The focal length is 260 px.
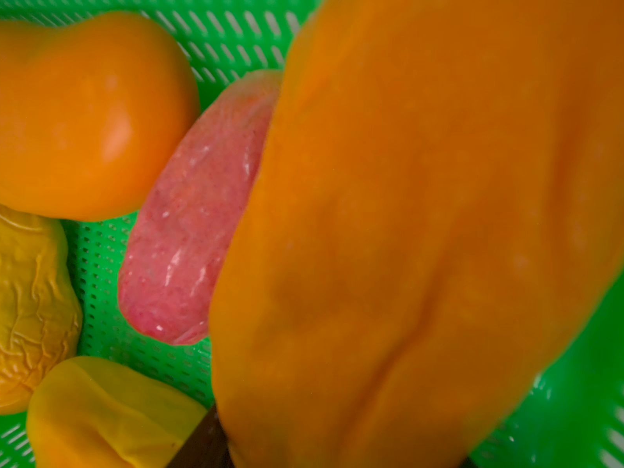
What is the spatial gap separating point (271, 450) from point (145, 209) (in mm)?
89

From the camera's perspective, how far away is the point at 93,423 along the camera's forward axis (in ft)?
0.421

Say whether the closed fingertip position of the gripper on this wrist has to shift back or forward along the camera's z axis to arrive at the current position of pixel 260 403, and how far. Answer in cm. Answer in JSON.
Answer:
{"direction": "back", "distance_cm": 3.1}

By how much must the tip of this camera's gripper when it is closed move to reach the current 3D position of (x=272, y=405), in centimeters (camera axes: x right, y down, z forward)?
(-1.2, -1.6, -3.2)

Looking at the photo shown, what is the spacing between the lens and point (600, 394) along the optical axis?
0.091 meters

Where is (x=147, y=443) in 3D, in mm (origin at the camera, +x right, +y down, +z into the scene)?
(-80, 95, 125)

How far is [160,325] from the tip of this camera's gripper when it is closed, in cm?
6.6

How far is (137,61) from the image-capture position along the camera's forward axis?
93 millimetres

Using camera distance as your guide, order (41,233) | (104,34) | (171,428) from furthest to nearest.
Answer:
(41,233), (171,428), (104,34)

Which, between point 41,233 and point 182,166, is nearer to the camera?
point 182,166

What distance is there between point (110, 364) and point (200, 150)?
146 mm

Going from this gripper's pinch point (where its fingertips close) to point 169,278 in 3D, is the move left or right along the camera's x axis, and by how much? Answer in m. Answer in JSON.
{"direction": "left", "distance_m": 0.055}

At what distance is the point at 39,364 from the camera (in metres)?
0.154

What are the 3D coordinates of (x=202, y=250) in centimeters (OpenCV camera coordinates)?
(-3.9, 0.6, 9.6)

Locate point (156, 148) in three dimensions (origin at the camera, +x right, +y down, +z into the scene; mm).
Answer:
(-60, -30, 104)

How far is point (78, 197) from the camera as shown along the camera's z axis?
0.357 ft

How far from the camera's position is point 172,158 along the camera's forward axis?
10.2cm

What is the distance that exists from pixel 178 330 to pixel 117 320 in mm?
105

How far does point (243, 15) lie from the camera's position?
3.88 inches

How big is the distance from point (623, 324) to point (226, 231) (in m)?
0.143

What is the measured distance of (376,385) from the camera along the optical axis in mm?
61

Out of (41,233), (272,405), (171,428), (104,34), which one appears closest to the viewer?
(272,405)

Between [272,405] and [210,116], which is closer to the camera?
[272,405]

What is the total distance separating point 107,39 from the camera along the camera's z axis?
0.297 feet

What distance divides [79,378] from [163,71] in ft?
0.510

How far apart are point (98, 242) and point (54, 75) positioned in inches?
4.57

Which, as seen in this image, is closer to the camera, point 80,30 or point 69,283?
point 80,30
